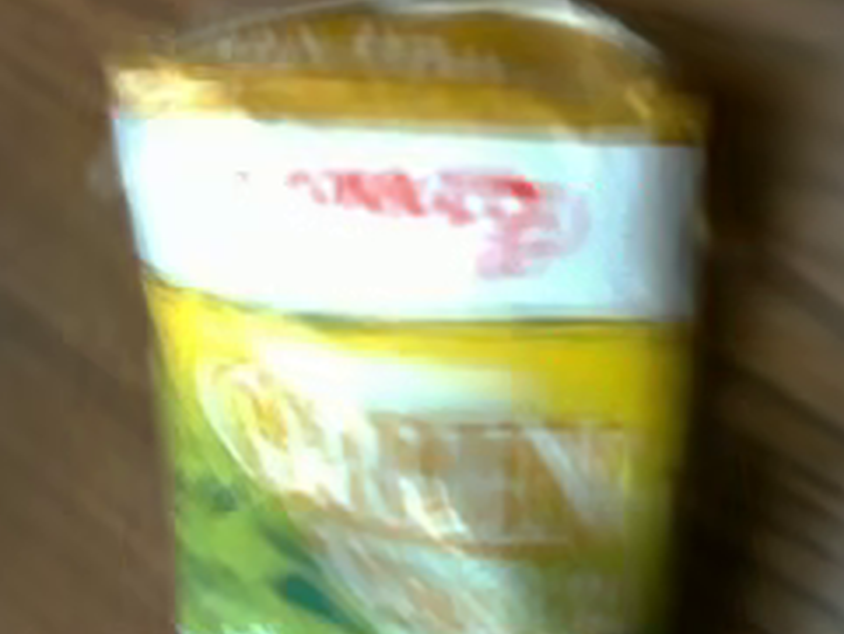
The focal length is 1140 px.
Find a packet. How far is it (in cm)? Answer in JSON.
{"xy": [407, 148], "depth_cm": 10.4}
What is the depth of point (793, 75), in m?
0.130
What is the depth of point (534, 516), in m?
0.114
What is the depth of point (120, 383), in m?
0.208
